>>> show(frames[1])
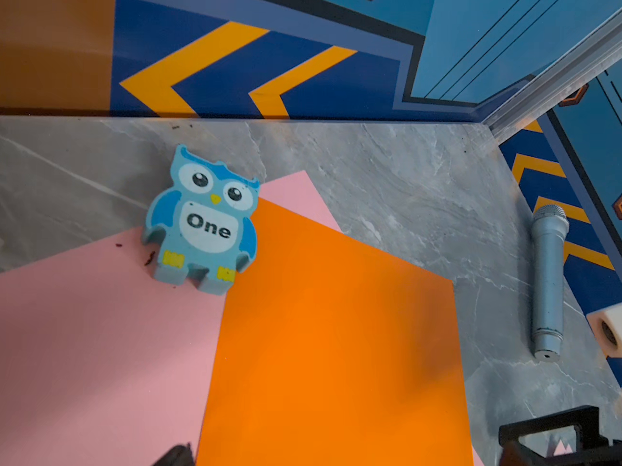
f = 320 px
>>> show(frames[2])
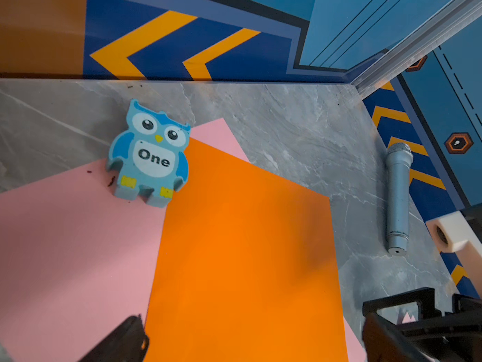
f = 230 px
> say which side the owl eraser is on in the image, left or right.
left
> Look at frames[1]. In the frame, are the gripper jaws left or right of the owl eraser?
right
